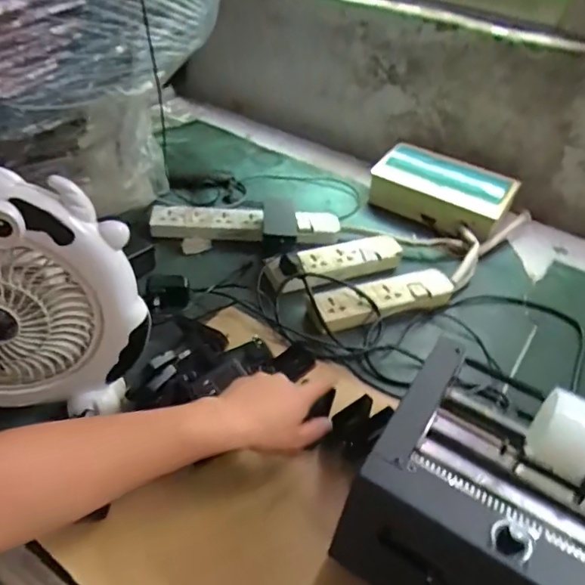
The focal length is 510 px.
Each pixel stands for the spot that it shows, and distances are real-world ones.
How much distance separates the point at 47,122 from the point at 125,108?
111 mm

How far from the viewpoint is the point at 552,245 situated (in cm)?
91.5

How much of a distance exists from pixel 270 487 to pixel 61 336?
0.853ft

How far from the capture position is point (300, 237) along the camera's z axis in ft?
2.707

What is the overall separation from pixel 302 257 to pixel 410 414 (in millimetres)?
389

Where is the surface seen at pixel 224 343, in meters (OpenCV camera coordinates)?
(-0.086, 0.064, 0.642)

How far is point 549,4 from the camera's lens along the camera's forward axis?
98.8cm

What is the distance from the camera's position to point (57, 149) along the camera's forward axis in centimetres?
62.0

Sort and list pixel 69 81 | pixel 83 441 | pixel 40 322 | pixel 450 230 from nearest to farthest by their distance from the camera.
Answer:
pixel 83 441 < pixel 40 322 < pixel 69 81 < pixel 450 230

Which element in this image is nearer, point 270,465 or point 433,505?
point 433,505

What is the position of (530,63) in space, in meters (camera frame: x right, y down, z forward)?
(0.413, -0.399, 0.885)

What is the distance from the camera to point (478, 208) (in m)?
0.872

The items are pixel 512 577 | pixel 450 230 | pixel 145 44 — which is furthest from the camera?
pixel 450 230

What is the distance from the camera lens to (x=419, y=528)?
37.4cm

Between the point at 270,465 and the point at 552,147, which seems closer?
the point at 270,465

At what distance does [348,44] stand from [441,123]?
24.9 cm

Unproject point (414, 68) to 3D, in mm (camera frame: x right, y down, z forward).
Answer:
(240, -440, 1001)

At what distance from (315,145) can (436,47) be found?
0.321m

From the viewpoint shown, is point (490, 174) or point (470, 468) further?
point (490, 174)

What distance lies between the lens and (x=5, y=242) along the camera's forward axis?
1.405 feet

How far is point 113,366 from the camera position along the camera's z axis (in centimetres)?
52.5

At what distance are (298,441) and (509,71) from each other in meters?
0.781

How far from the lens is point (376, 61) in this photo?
1.019m
